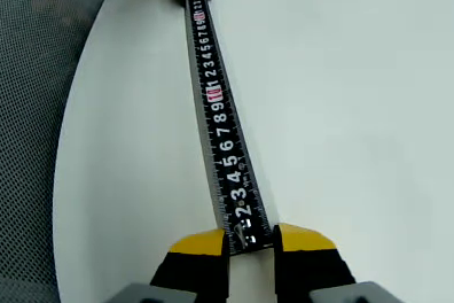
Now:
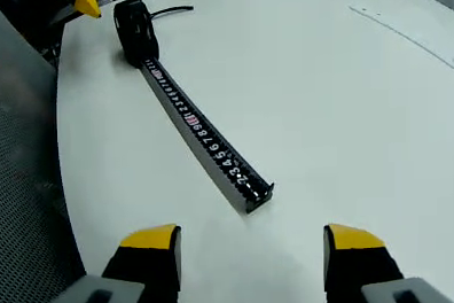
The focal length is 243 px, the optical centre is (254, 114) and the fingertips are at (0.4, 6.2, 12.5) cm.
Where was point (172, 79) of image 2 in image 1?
[213, 28]
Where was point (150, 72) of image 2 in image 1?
[192, 14]
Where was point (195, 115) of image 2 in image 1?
[222, 86]
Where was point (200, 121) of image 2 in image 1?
[224, 97]
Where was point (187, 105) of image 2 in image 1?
[217, 68]
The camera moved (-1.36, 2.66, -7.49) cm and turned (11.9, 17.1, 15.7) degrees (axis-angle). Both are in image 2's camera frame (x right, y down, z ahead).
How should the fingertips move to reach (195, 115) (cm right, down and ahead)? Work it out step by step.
Same point in image 1: (222, 86)
Lens distortion: small
Without the rotation = (222, 86) rotated by (-11.9, -17.1, -15.7) degrees = (143, 157)
Disparity in x = 143 - 195 = -52 px
Pixels from centre = 143 - 254 = -111 px
Depth = (focal length × move right - pixels from centre × move ahead) / disparity = (243 × (-1.36) - (-111) × (-7.49)) / (-52) = (-330.48 - 831.39) / (-52) = -1161.87 / (-52) = 22.3 cm
Right of the camera = (x - centre x) × depth / focal length = (195 - 254) × 22.3 / 243 = -5.4 cm
Down from the camera = (y - centre y) × depth / focal length = (115 - 114) × 22.3 / 243 = 0.1 cm
Offset = (right, down, depth) - fingertips = (-5.4, 0.1, 22.3) - (0.4, 6.2, 12.5) = (-5.8, -6.1, 9.8) cm
Would the fingertips close on that exact spot? no
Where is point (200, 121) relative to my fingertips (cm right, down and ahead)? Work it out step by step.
Same point in image 1: (224, 97)
Lens distortion: small
Without the rotation = (224, 97) rotated by (-11.9, -17.1, -15.7) degrees = (148, 169)
Disparity in x = 148 - 200 = -52 px
Pixels from centre = 148 - 254 = -106 px
Depth = (focal length × move right - pixels from centre × move ahead) / disparity = (243 × (-1.36) - (-106) × (-7.49)) / (-52) = (-330.48 - 793.94) / (-52) = -1124.42 / (-52) = 21.6 cm
Right of the camera = (x - centre x) × depth / focal length = (200 - 254) × 21.6 / 243 = -4.8 cm
Down from the camera = (y - centre y) × depth / focal length = (121 - 114) × 21.6 / 243 = 0.6 cm
Offset = (right, down, depth) - fingertips = (-4.8, 0.6, 21.6) - (0.4, 6.2, 12.5) = (-5.2, -5.6, 9.1) cm
Would the fingertips close on that exact spot? no
